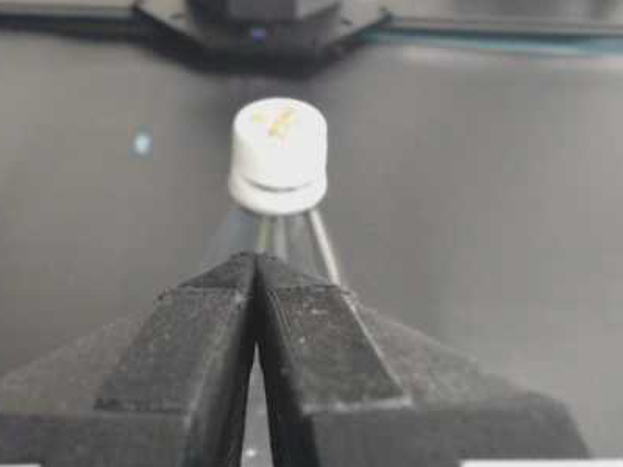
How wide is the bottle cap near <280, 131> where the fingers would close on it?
Around 3.0 centimetres, I'd say.
